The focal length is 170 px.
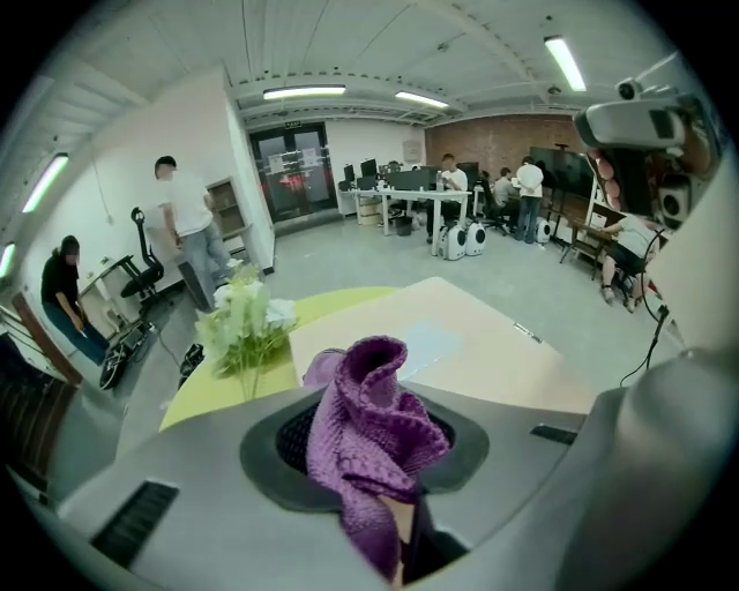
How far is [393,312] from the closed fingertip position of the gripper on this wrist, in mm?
115

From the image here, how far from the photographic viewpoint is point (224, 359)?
22.1 cm

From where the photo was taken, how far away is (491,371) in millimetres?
136

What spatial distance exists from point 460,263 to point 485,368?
205.5 centimetres

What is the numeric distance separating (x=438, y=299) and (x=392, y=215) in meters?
3.784

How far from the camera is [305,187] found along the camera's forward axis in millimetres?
3881

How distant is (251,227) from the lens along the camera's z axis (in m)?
1.811

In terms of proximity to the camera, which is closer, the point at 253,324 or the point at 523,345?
the point at 523,345

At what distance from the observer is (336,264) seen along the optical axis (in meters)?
2.193

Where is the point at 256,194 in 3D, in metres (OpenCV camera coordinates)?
(-1.852, -1.722, 2.427)

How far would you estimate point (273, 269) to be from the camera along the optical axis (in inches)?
87.00

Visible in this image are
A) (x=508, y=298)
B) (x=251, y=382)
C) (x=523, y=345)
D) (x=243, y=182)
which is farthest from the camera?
(x=243, y=182)

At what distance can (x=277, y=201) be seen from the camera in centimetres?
377.9

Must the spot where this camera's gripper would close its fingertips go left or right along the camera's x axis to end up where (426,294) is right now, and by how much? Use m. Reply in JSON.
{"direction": "right", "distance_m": 0.078}

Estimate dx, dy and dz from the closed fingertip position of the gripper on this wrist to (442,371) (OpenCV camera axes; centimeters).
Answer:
(6.3, 1.6, 3.5)

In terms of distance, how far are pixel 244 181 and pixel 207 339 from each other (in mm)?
2398

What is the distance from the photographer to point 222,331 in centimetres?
20.6

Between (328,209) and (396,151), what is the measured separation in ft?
8.596

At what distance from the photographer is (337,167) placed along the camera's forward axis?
387.8cm

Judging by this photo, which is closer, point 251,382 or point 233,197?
point 251,382

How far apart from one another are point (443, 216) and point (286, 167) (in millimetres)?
3851

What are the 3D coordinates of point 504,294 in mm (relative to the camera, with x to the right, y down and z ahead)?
(1273, -6, 1359)

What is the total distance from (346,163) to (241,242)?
3.823 metres

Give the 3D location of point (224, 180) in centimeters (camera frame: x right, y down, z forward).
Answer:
(-153.5, -125.2, 136.8)

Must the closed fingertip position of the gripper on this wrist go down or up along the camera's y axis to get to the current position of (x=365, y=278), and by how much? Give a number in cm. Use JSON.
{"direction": "up", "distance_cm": 23.1}

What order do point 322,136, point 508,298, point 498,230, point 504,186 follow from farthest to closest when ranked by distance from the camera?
point 322,136 > point 498,230 > point 504,186 > point 508,298

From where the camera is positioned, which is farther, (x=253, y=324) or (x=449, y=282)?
(x=449, y=282)
